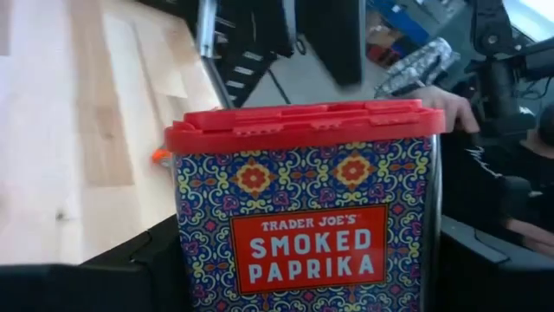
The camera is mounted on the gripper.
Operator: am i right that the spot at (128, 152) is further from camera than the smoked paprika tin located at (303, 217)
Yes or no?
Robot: Yes.
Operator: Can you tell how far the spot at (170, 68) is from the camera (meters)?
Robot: Roughly 0.410 m.
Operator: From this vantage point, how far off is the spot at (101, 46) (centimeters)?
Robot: Approximately 35.5 cm.
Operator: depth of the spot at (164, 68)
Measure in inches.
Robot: 15.7 in.
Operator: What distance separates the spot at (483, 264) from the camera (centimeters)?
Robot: The camera is 6.1 cm from the spot at (483, 264).
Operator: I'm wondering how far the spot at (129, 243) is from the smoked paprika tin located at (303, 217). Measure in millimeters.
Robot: Straight line: 42 mm.
